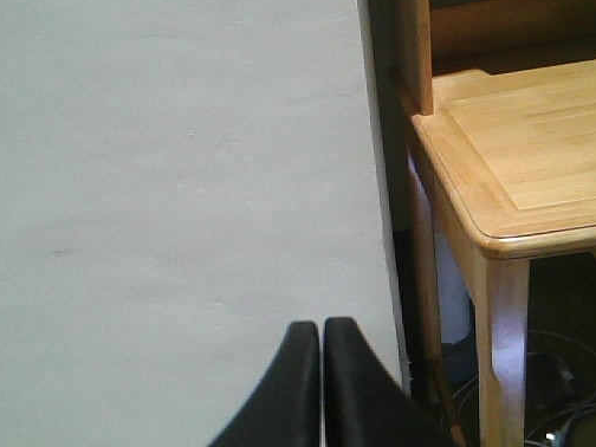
Prompt: How far from the camera would you say the spot at pixel (27, 56) is in centimeters? A rough figure will do.
Response: around 68cm

Prompt: which is nearer, the spot at pixel (403, 283) or the spot at pixel (129, 27)
Response: the spot at pixel (129, 27)

Prompt: Estimate the camera's range to the spot at pixel (156, 147). (in centimeters) A rough figure will do.
Response: around 75cm

